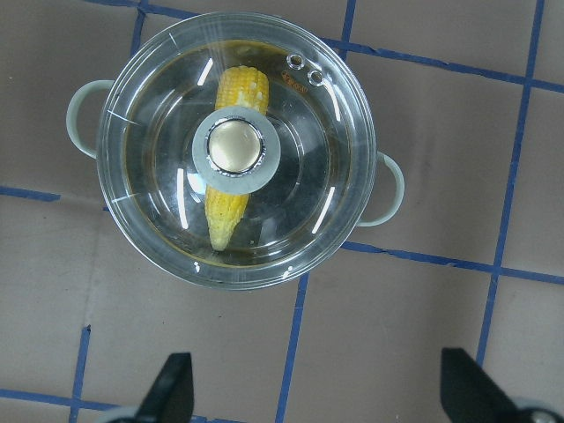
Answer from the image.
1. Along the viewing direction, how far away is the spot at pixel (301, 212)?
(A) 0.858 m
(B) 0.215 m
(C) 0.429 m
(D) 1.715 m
C
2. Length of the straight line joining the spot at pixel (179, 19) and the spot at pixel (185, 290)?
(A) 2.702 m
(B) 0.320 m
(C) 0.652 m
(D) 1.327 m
B
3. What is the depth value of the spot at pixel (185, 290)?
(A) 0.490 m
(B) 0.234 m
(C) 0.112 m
A
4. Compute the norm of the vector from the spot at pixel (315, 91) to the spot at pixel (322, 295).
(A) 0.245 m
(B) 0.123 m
A
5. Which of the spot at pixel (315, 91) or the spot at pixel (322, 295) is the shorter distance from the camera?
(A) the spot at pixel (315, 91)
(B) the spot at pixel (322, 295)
A
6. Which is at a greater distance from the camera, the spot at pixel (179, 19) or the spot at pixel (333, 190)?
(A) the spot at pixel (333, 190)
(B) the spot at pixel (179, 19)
B
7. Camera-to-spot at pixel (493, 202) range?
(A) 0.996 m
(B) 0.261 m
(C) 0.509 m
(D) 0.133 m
C
